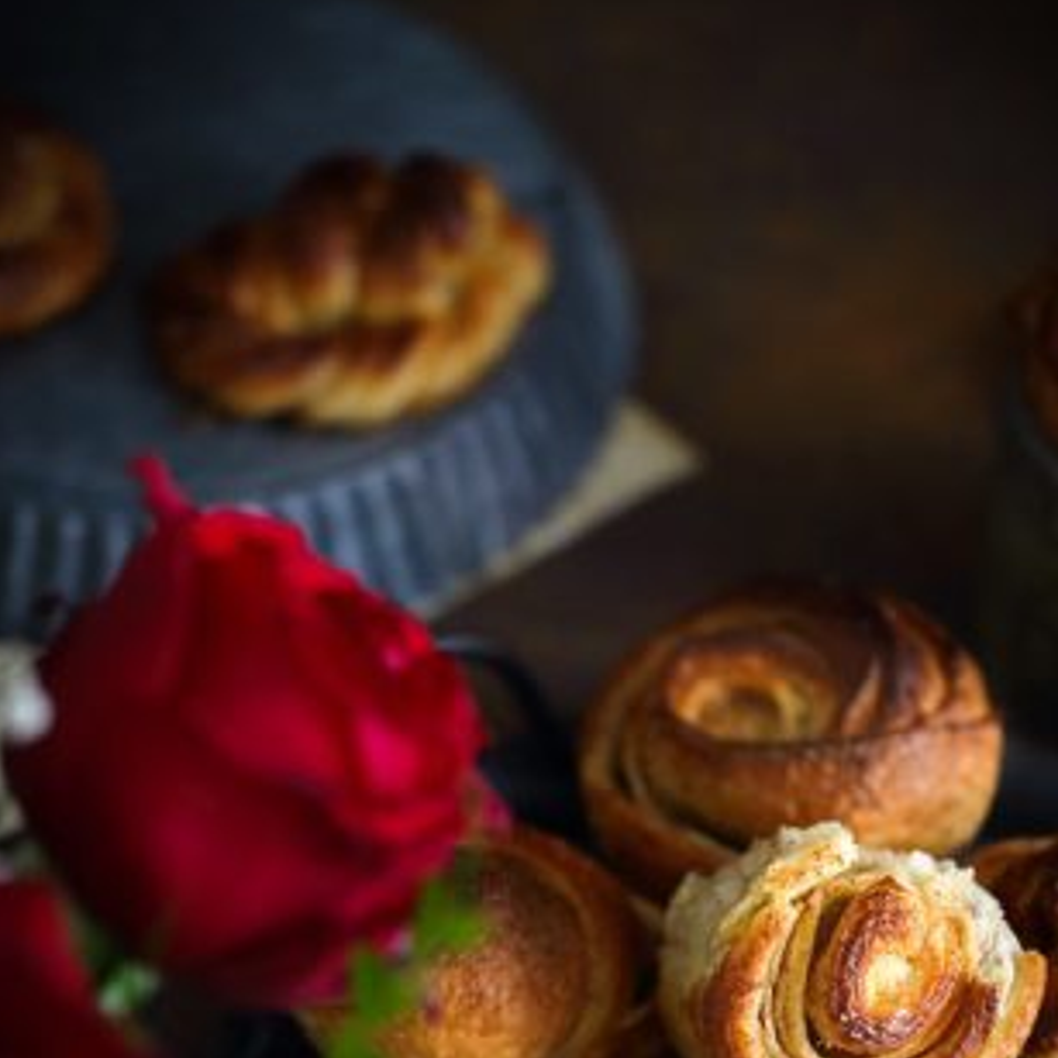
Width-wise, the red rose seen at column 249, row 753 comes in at 6 centimetres.
